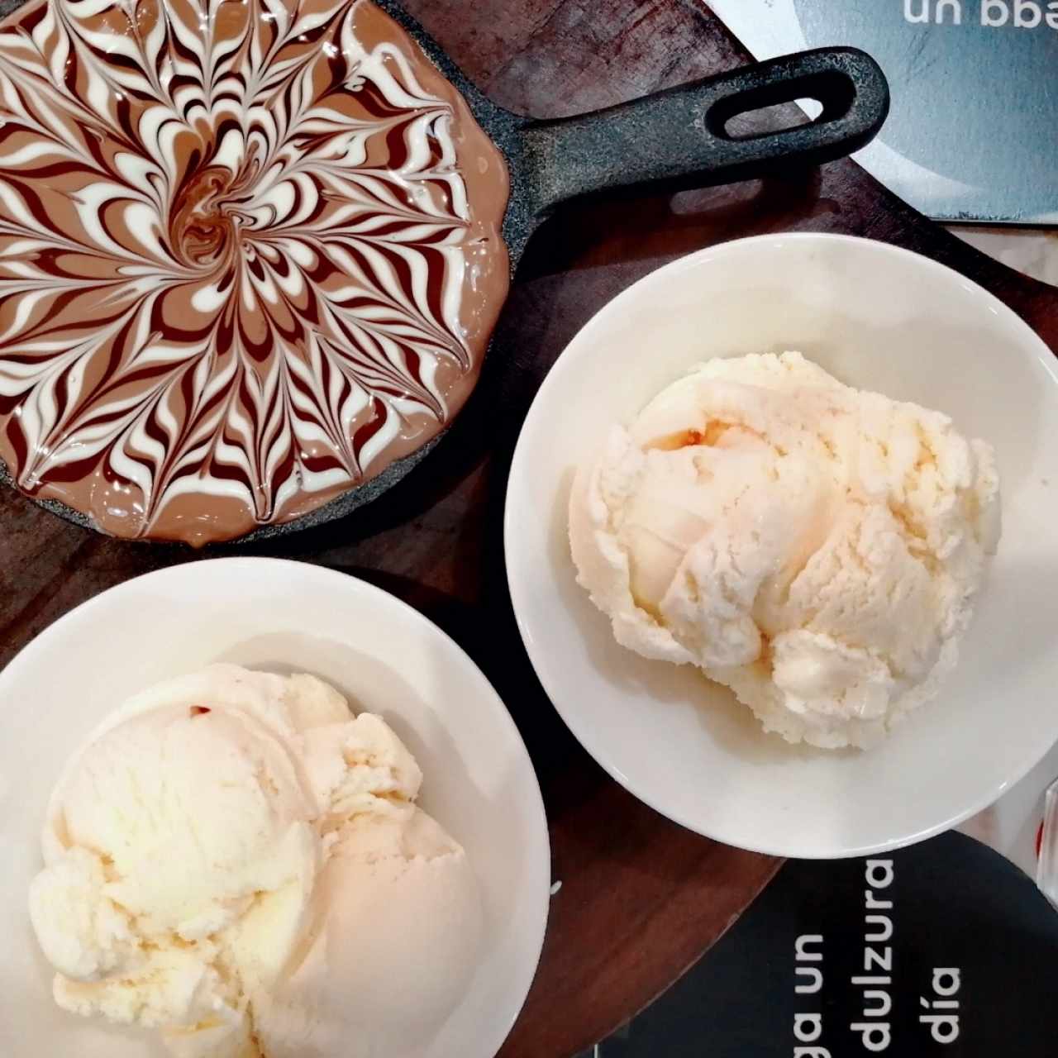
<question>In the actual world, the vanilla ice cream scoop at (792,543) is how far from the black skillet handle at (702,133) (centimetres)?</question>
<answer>8.8cm</answer>
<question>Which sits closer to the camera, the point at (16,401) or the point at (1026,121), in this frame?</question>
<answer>the point at (16,401)</answer>
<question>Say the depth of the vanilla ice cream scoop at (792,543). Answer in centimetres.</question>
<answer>27.5cm</answer>
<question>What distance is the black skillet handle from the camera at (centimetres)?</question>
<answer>30.1cm</answer>
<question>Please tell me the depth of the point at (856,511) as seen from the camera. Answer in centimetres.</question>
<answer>27.7cm</answer>
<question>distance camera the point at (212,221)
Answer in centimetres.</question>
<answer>30.4cm</answer>
